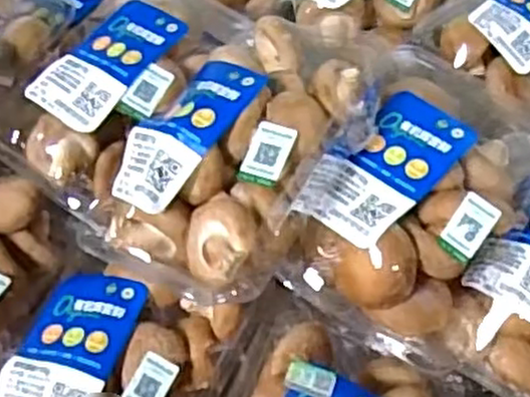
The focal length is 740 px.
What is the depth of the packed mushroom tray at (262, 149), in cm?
39.9
